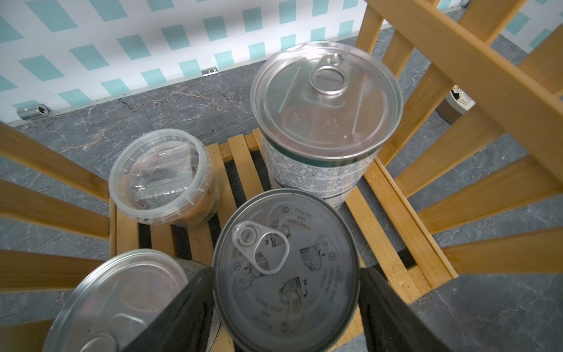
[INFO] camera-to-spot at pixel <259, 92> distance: 4.1in.
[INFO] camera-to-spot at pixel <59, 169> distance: 6.2in.
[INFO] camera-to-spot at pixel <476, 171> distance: 9.3in.
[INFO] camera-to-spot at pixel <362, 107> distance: 3.9in.
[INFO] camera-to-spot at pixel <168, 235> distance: 7.3in.
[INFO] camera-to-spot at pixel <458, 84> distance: 4.7in.
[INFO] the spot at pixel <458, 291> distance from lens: 7.2in.
